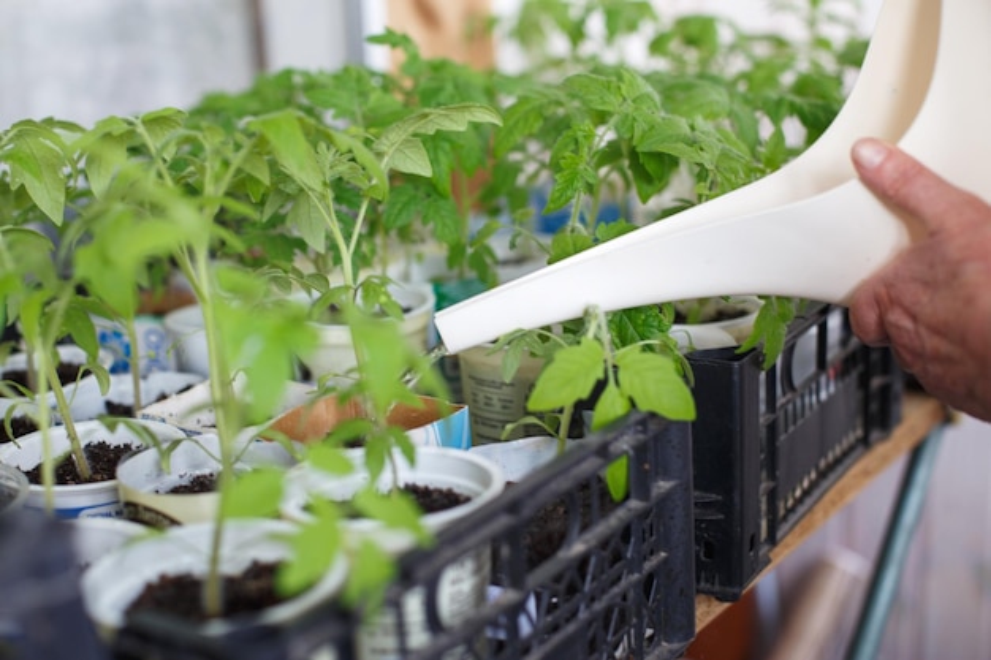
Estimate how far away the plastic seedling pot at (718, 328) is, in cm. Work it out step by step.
Edges: (671, 327), (755, 319)
Real size ~ 7.5 cm
Apparent size = sqrt((755 - 671)**2 + (327 - 319)**2) = 84 px
Focal length ~ 1100 px
Distance from the camera = focal length * real size / apparent size = 1100 * 7.5 / 84 = 98.2 cm
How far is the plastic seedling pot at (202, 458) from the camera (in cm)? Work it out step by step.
Edges: (121, 503), (292, 455)
Real size ~ 12.2 cm
Apparent size = sqrt((292 - 121)**2 + (503 - 455)**2) = 178 px
Distance from the camera = focal length * real size / apparent size = 1100 * 12.2 / 178 = 75.4 cm
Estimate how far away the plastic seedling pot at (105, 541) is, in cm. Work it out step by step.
Edges: (80, 565), (145, 527)
Real size ~ 4.5 cm
Apparent size = sqrt((145 - 80)**2 + (565 - 527)**2) = 75 px
Distance from the camera = focal length * real size / apparent size = 1100 * 4.5 / 75 = 66.0 cm
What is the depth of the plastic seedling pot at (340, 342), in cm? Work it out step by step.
Edges: (304, 361), (429, 327)
Real size ~ 12.0 cm
Apparent size = sqrt((429 - 304)**2 + (361 - 327)**2) = 130 px
Distance from the camera = focal length * real size / apparent size = 1100 * 12.0 / 130 = 101.5 cm
